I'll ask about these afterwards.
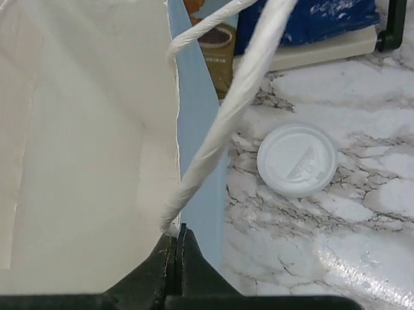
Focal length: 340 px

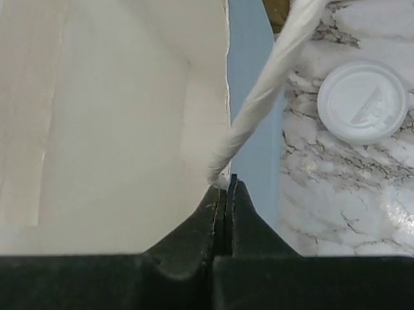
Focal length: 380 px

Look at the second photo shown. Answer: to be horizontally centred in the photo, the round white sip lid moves left.
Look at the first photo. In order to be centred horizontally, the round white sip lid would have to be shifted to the left.
